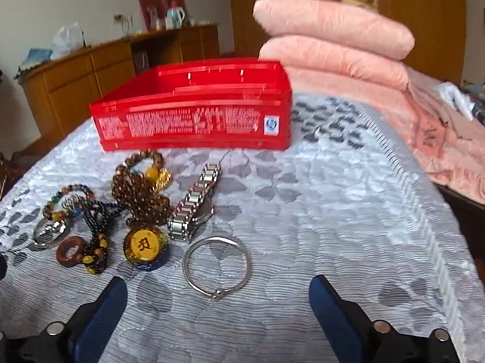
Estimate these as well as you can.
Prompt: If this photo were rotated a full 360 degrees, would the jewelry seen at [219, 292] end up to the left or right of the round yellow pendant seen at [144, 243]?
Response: Right.

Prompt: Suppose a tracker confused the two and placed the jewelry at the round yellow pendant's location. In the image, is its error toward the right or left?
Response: Left.

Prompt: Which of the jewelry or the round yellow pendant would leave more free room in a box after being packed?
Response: The round yellow pendant.

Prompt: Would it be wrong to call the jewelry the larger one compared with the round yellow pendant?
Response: No.

